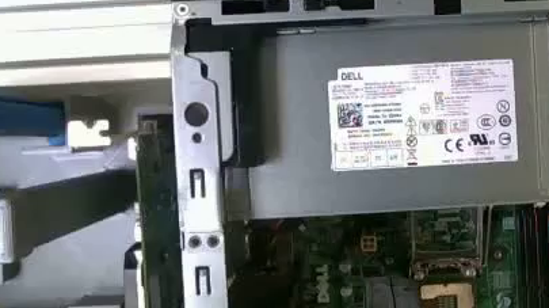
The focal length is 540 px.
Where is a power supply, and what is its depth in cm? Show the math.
Location: (392, 116)
Endpoints: (394, 25), (405, 209)
Size in the image = sqrt((405 - 394)**2 + (209 - 25)**2) = 184 px
Actual size ~ 7.7 cm
Depth = focal length * actual size / size in the image = 540 * 7.7 / 184 = 22.6 cm
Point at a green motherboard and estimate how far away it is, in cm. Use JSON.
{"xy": [366, 259], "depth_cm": 36.7}
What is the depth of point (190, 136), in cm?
20.8
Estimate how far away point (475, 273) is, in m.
0.37
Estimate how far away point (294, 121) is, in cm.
22.3
